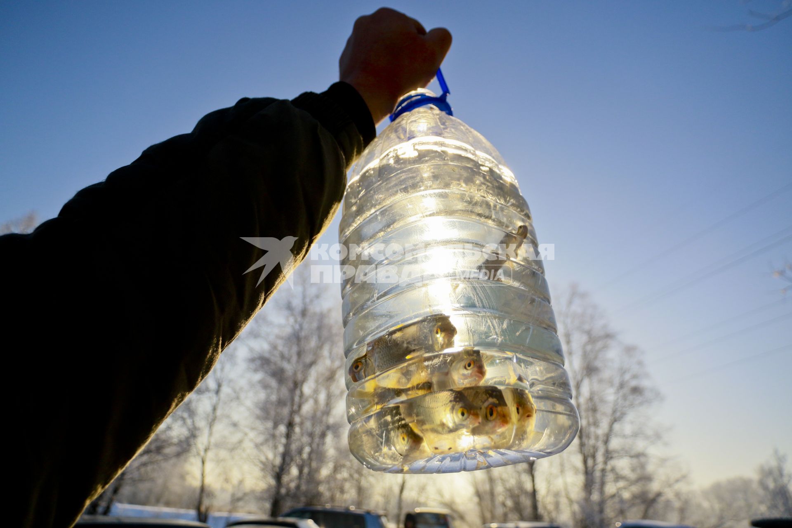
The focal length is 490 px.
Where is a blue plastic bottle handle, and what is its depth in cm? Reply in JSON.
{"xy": [425, 100], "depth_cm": 45.4}
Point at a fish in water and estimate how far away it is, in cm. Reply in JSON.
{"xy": [403, 347], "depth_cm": 34.2}
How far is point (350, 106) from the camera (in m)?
0.292
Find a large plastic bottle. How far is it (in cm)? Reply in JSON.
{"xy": [446, 305], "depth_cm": 37.0}
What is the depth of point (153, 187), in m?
0.214
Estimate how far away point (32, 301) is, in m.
0.177
